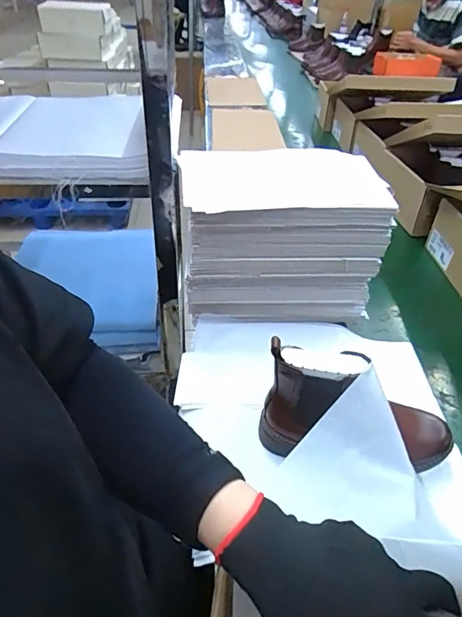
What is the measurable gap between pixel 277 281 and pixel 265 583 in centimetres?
48.4

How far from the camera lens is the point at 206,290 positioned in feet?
2.304

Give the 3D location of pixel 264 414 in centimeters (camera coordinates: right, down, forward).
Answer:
(4.3, 13.5, 55.2)

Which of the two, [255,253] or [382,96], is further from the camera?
[382,96]

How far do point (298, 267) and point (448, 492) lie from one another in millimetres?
365

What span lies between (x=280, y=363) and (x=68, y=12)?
235.0 cm

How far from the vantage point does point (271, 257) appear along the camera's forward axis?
66.5cm

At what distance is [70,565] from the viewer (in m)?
0.252

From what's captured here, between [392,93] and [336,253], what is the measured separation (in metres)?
0.987

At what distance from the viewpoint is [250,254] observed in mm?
659

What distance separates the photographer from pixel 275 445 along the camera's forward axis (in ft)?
1.800

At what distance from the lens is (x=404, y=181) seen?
1105 millimetres

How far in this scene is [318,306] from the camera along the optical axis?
2.396ft

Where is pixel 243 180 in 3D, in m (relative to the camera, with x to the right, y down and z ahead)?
(0.022, -0.230, 0.775)

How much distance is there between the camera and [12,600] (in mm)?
206

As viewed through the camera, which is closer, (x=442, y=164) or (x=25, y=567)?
(x=25, y=567)

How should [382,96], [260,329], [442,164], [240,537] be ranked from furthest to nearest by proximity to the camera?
[382,96] > [442,164] > [260,329] > [240,537]

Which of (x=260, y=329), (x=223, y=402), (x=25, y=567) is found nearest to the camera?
(x=25, y=567)

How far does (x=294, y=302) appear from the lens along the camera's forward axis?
0.723m

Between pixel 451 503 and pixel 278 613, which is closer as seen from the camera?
pixel 278 613

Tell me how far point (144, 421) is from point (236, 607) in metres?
0.167

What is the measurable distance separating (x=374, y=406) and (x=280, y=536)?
218 mm

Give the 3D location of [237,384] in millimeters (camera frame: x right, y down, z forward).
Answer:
(10, 117, 660)
